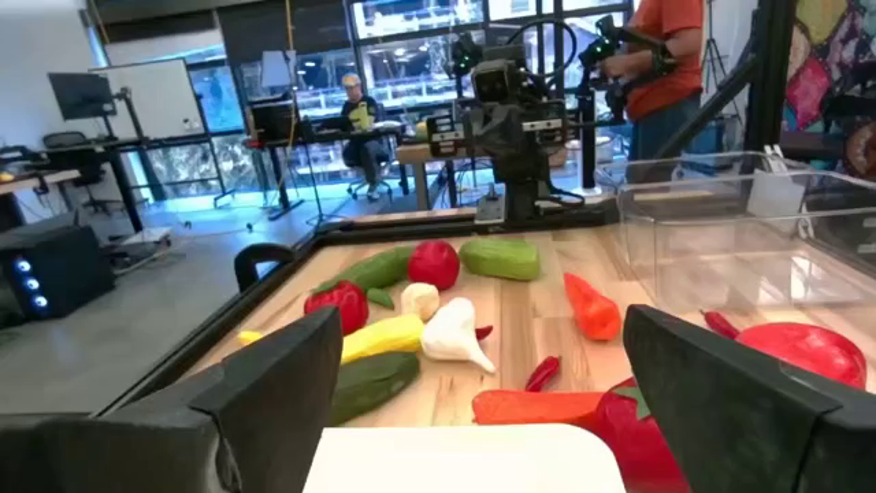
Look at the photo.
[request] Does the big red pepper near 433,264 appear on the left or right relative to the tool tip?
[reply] Left
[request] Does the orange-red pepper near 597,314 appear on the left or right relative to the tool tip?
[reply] Right
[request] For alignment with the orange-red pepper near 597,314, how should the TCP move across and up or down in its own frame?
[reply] Right 13.6 cm, down 14.3 cm
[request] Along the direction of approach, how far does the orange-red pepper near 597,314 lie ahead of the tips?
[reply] Roughly 27.7 cm
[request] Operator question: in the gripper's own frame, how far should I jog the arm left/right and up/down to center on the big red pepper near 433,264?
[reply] Left 2.3 cm, down 14.8 cm
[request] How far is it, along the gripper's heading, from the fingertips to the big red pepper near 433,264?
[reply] Roughly 41.5 cm
